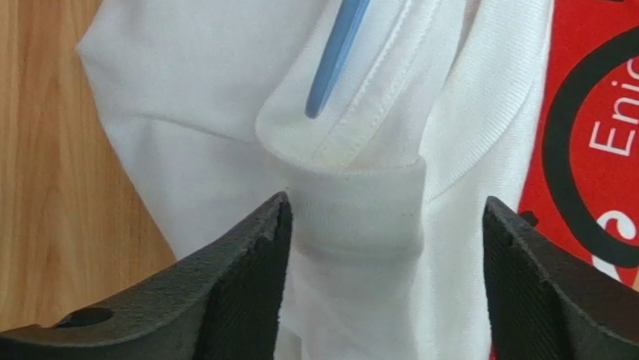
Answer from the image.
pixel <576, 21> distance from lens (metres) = 0.164
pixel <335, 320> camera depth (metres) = 0.157
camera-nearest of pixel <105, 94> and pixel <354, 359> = pixel <354, 359>
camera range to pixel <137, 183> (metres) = 0.195
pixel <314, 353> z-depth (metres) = 0.170
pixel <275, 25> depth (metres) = 0.168
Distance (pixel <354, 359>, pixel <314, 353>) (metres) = 0.016
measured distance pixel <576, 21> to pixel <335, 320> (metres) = 0.110
